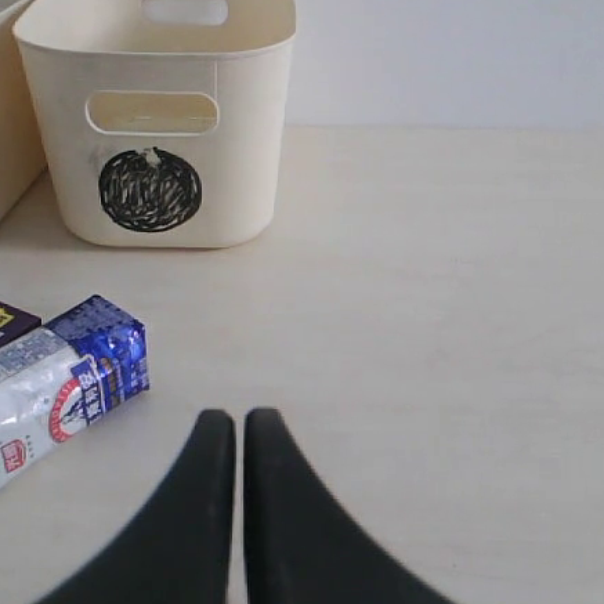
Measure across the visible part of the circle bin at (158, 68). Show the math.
True span ≈ 15.5 cm
Opposite edges: (36, 109), (284, 109)
Apparent span = 284 - 36 = 248 px
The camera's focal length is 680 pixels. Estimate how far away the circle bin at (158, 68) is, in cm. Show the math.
Distance = focal length × true span / apparent span = 680 × 15.5 / 248 = 42.5 cm
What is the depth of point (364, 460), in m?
0.336
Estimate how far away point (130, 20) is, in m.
0.605
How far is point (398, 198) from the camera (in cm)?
54.9
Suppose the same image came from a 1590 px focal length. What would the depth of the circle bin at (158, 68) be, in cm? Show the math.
Distance = focal length × true span / apparent span = 1590 × 15.5 / 248 = 99.4 cm
